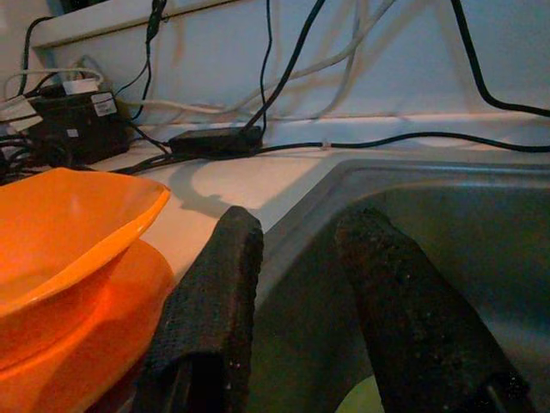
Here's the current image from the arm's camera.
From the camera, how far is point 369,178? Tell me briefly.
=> I'd estimate 352 mm.
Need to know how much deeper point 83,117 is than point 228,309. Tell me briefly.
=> Close to 492 mm.
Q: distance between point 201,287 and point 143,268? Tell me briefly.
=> About 172 mm.
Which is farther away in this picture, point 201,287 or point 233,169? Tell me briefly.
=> That's point 233,169.
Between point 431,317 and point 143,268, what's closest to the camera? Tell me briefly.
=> The closer one is point 431,317.
